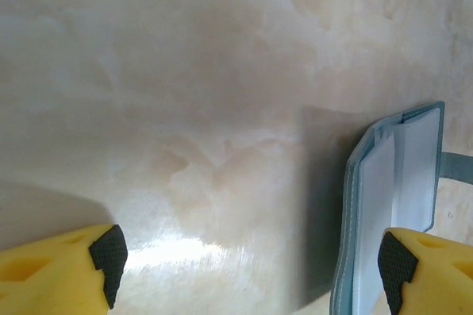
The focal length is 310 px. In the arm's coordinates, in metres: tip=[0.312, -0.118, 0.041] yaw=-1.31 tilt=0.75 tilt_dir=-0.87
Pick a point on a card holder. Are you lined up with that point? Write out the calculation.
Card holder: pixel (398, 163)
Where the gripper would land if lowered vertically: (201, 210)
Offset right in the picture ≈ 0.120 m
Offset up in the picture ≈ 0.000 m
Picture right, in the arm's axes = (cos(yaw), sin(yaw)) = (cos(-1.31), sin(-1.31)) = (0.258, -0.966)
Picture up, in the arm's axes = (-sin(yaw), cos(yaw)) = (0.966, 0.258)
Move = offset right × picture right + offset up × picture up = 0.120 × (0.258, -0.966) + 0.000 × (0.966, 0.258) = (0.031, -0.116) m
Goal = tip + move = (0.312, -0.118) + (0.031, -0.116) = (0.343, -0.234) m
Distance to move = √(0.031² + (-0.116)²) = 0.120 m
Lined up (within 0.02 m)? 0.120 ≥ 0.02, so no
